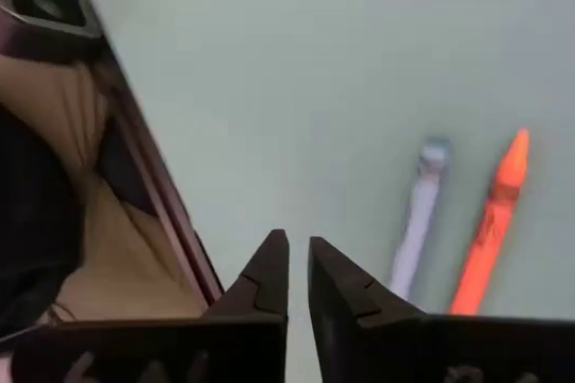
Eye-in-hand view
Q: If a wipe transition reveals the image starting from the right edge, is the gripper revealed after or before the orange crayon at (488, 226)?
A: After
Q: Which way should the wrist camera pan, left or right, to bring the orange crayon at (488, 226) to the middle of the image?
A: Right
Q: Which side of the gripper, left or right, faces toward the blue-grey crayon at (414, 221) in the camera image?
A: Right
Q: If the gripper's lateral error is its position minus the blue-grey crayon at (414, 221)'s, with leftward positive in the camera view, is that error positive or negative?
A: Positive
